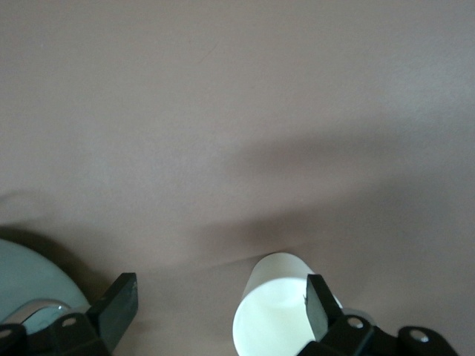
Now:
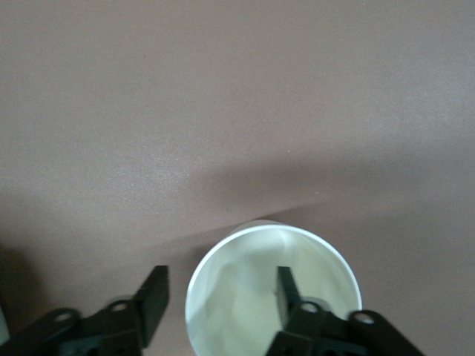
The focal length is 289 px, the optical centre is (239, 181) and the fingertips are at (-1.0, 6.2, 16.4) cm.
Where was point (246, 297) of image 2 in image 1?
[275, 307]
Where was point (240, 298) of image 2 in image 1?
[269, 311]
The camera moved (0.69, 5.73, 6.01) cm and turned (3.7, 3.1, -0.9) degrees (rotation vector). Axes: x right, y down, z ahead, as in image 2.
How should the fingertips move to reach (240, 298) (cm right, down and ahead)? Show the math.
Match in image 1: (269, 311)
Lens distortion: small
Corrected for the turn = (269, 311) rotated by (-3.7, -3.1, 0.9) degrees = (252, 334)
Disparity in y = 334 − 298 = 36 px
Pixels from centre = 334 − 181 = 153 px
Depth = (focal length × move down − pixels from centre × move ahead) / disparity = (289 × 5.73 − 153 × 6.01) / 36 = (1655.97 − 919.53) / 36 = 736.44 / 36 = 20.5 cm
Right of the camera = (x − centre x) × depth / focal length = (240 − 239) × 20.5 / 289 = 0.1 cm
Down from the camera = (y − centre y) × depth / focal length = (298 − 181) × 20.5 / 289 = 8.3 cm
Offset = (right, down, depth) − fingertips = (0.1, 8.3, 20.5) − (-1.0, 6.2, 16.4) = (1.1, 2.1, 4.1) cm
Between the fingers? no
